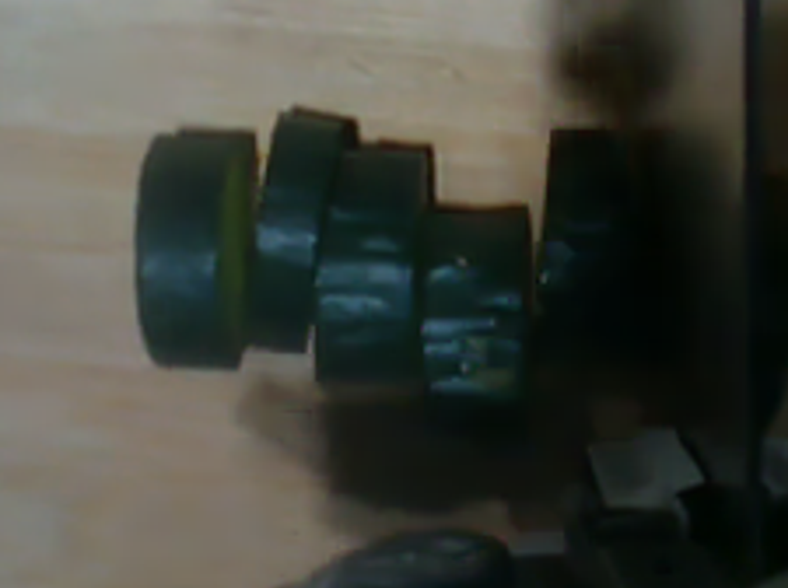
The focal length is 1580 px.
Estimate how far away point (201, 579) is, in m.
0.27
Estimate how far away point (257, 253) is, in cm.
22.6
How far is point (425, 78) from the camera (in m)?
0.25
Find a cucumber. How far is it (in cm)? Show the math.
Location: (190, 222)
Edges: (194, 131), (194, 365)
Span in pixels = 365 − 131 = 234 px
True span ≈ 3.5 cm
Depth = focal length × true span / span in pixels = 1580 × 3.5 / 234 = 23.6 cm
